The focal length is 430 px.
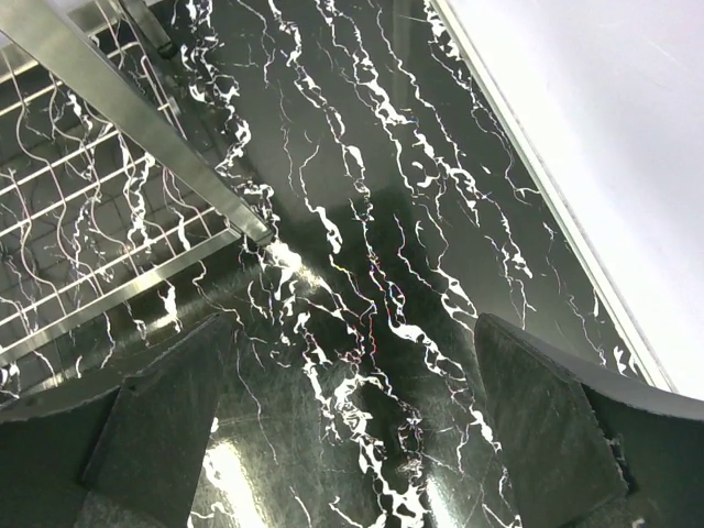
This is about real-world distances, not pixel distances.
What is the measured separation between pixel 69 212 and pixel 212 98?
199mm

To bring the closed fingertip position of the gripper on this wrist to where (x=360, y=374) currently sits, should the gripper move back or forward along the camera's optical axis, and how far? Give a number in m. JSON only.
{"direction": "forward", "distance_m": 0.259}

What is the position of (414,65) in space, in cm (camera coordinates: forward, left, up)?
(46.4, -6.3, 22.0)

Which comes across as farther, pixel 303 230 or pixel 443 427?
pixel 303 230

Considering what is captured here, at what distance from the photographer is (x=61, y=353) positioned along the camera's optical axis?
17.07 inches

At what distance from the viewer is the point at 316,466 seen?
0.396 meters

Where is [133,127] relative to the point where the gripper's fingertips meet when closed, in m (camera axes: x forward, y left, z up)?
(0.072, 0.114, 0.093)

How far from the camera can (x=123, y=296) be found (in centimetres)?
43.9

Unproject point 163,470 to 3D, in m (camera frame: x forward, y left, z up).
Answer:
(0.099, 0.045, -0.047)

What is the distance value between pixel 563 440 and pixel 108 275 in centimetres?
46.8

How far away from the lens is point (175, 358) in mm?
106

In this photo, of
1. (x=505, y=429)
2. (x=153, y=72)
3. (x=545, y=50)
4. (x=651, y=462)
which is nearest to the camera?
(x=651, y=462)

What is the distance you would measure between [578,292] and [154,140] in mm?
377

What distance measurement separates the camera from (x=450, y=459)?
0.389 m

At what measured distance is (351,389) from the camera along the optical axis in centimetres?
40.6

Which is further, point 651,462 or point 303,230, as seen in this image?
point 303,230

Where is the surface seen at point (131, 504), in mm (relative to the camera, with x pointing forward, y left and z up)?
(86, 45, -47)

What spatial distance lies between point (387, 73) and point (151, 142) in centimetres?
30.5

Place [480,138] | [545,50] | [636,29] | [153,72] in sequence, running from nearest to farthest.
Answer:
[636,29] < [545,50] < [480,138] < [153,72]

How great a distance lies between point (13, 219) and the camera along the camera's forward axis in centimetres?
46.5

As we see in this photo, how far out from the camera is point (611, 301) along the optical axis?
405 mm

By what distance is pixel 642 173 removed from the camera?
13.83 inches

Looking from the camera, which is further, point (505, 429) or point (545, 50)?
point (545, 50)

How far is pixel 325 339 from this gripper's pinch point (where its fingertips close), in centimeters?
27.4

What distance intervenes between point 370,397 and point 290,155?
25.9 centimetres

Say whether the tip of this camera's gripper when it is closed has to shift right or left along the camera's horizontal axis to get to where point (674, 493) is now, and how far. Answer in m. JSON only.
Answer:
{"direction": "right", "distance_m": 0.046}

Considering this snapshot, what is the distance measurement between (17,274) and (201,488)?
0.983ft
